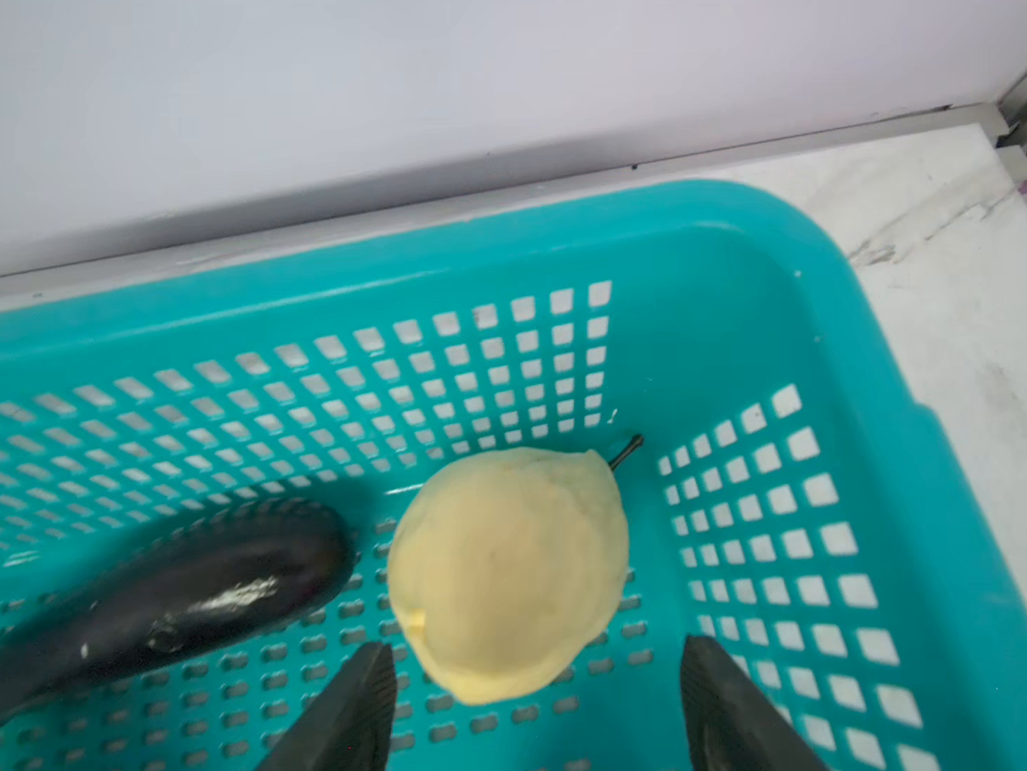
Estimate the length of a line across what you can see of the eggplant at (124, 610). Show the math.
Actual span ~ 3.4 cm
Edge pixels: (109, 571), (149, 670)
Apparent span = sqrt((149 - 109)**2 + (670 - 571)**2) = 107 px
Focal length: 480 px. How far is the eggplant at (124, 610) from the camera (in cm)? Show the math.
Depth = focal length * actual span / apparent span = 480 * 3.4 / 107 = 15.3 cm
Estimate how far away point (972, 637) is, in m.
0.09
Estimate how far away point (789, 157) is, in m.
0.25
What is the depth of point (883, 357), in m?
0.10
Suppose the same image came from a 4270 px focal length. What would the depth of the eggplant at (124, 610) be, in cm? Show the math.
Depth = focal length * actual span / apparent span = 4270 * 3.4 / 107 = 135.7 cm
